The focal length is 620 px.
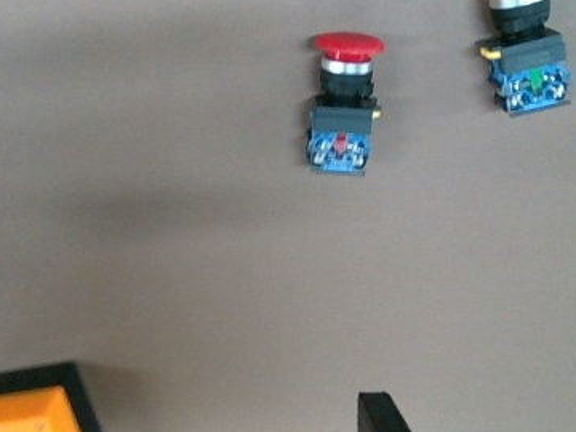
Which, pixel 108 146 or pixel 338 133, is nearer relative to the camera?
pixel 338 133

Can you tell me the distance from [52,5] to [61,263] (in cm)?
17.3

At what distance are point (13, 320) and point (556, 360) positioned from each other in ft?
1.25

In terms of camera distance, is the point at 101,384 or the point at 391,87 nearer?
the point at 391,87

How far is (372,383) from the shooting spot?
0.46 meters

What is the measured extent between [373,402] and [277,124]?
0.833ft

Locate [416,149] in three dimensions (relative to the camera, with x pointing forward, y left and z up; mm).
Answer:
(389, -78, 41)

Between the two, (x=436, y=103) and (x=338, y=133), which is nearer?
(x=338, y=133)

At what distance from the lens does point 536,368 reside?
450 mm

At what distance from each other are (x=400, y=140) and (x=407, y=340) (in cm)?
14.3

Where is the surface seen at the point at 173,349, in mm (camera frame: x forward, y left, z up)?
(444, 83, -96)

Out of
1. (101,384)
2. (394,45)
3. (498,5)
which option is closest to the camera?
(498,5)

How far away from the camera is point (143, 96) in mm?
373

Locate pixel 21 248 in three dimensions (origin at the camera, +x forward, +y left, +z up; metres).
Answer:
(0.412, 0.184, -0.023)

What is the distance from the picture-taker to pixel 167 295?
42.6cm

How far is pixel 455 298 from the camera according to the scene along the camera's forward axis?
42.8cm

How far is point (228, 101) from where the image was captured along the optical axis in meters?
0.38

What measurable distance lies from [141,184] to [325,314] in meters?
0.15

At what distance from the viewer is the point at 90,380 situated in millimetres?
454

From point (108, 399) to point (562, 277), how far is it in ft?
1.08

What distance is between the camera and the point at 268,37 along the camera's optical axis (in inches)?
14.20

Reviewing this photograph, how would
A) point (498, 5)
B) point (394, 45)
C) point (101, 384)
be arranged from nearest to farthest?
1. point (498, 5)
2. point (394, 45)
3. point (101, 384)

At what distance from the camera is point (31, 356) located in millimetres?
445
